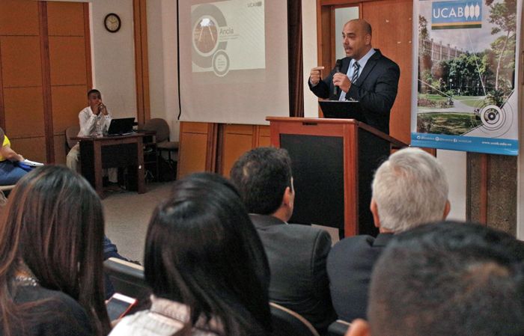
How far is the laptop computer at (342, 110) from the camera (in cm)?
405.9
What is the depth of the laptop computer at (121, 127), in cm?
837.5
